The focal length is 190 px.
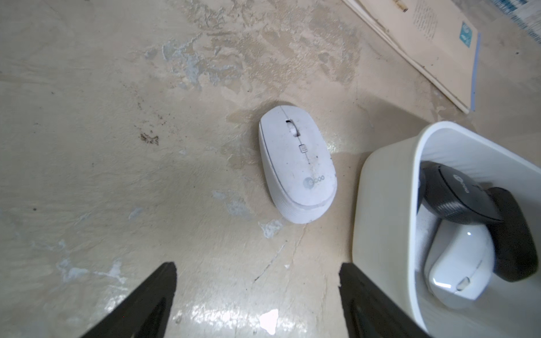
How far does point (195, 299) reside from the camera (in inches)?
5.61

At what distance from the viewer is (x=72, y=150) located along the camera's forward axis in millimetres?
123

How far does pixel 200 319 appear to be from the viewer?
0.14 meters

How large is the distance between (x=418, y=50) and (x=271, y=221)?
0.29m

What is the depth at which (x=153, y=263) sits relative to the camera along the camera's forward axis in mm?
135

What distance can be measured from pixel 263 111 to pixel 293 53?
71 millimetres

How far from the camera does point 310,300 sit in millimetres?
177

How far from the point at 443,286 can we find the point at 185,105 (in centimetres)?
28.9

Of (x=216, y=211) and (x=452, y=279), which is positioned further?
(x=452, y=279)

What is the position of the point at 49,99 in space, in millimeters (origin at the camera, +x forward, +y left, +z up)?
(121, 149, 44)

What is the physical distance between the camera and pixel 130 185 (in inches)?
5.27

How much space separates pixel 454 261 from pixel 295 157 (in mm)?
193

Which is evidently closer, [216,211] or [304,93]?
[216,211]

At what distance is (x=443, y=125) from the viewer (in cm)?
16.8

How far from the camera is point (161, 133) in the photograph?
0.14 metres

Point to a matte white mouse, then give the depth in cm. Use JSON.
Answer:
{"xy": [296, 165], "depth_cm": 15.3}

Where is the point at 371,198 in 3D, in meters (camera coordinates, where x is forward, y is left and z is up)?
(0.178, -0.090, -0.025)

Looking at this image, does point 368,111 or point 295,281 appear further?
point 368,111
